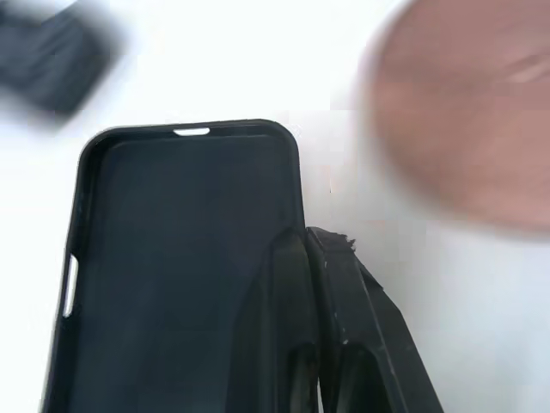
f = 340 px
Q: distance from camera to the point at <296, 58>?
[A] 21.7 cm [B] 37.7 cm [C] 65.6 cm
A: [A]
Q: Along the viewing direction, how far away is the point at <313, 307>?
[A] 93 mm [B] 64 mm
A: [B]
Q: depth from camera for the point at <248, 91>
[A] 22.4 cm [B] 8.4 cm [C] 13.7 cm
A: [A]
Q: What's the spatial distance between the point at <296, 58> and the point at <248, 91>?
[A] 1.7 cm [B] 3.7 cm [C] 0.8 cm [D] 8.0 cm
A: [B]
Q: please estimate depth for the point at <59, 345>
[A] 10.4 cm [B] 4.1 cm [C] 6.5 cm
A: [A]
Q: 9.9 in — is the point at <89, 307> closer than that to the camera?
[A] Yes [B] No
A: [A]
